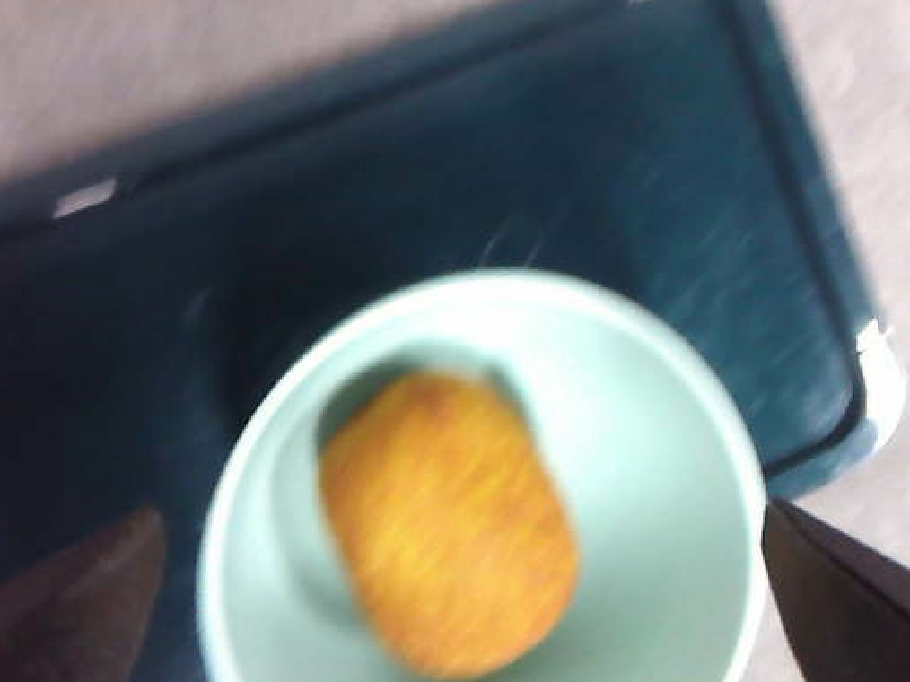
Operator: gripper aperture needed for the yellow blob? Answer in a sentence.
Robot: I'd put it at 52 millimetres.
Operator: Camera distance of the bowl? Answer in a sentence.
Robot: I'd say 199 millimetres.
Operator: Along the viewing direction, how far away is the yellow blob? Answer in a sentence.
Robot: It's roughly 183 millimetres from the lens.
Operator: Measure the straight-line distance from the bowl at (638, 428) to the dark tray at (87, 325). Tell me briefly.
Robot: Around 142 millimetres, point to point.
